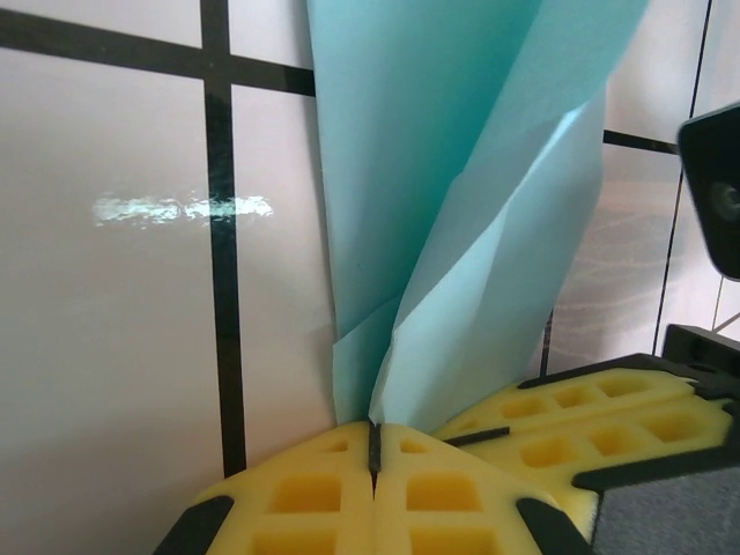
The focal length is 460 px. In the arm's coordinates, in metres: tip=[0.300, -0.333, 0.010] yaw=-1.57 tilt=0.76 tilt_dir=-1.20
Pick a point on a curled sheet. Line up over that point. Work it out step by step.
Curled sheet: at (460, 109)
Where the gripper would land: (366, 441)
Gap right in the image ≈ 0.021 m
Gap up in the image ≈ 0.067 m
Image right, in the arm's axes = (cos(yaw), sin(yaw)) = (cos(-1.57), sin(-1.57)) = (0.001, -1.000)
Image up, in the arm's axes = (-sin(yaw), cos(yaw)) = (1.000, 0.001)
Move = gap right · image right + gap up · image up = 0.021 · (0.001, -1.000) + 0.067 · (1.000, 0.001) = (0.067, -0.021) m
Target = tip + move = (0.300, -0.333) + (0.067, -0.021) = (0.367, -0.354) m
Length of the move = √(0.067² + (-0.021)²) = 0.070 m
Already lined up (within 0.02 m)? 0.070 ≥ 0.02, so no
